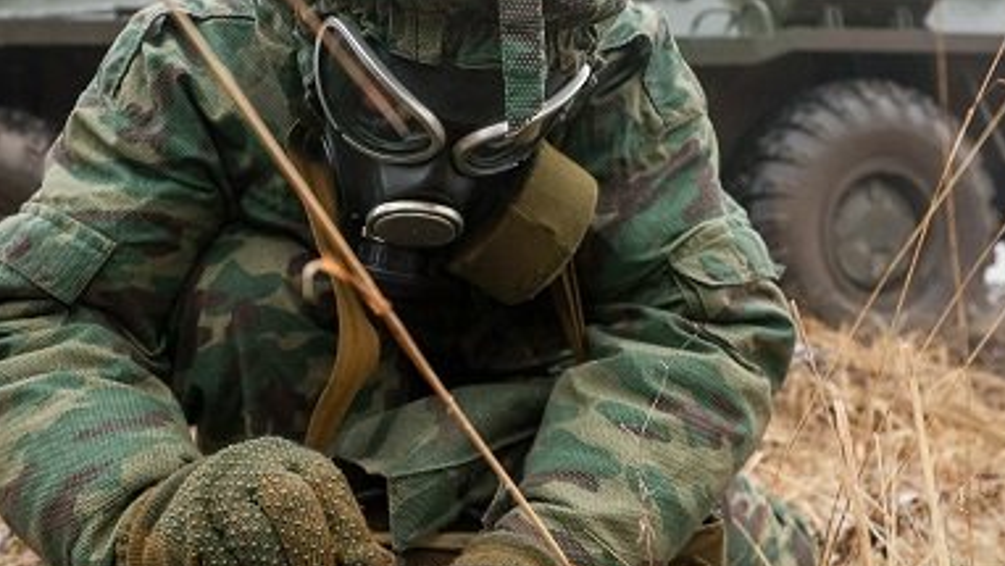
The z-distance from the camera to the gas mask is 1.40 metres.
